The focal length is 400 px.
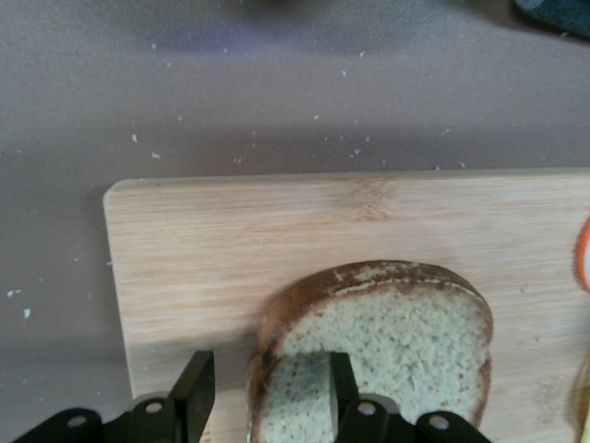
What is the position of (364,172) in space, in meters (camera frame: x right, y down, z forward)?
(0.029, -0.021, 0.170)

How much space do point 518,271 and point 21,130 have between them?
0.21 metres

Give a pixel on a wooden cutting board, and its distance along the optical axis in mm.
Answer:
(236, 238), 154 mm

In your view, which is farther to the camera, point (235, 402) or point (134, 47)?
point (235, 402)

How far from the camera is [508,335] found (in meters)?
0.20

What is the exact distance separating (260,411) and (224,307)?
0.142 ft

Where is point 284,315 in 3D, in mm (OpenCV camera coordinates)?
(-4, 36, 152)

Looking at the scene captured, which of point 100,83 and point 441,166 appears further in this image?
point 441,166

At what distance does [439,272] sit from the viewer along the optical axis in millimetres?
166

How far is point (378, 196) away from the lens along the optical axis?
0.525ft

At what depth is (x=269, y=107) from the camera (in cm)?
15.6

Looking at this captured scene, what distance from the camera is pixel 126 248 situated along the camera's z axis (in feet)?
0.48

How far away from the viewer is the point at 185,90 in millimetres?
148

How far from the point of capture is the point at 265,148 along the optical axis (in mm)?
160

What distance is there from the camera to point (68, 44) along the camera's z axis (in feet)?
0.45

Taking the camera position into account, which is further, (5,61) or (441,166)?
(441,166)

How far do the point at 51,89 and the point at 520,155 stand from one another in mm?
195

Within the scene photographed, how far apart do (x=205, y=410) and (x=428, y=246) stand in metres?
0.11
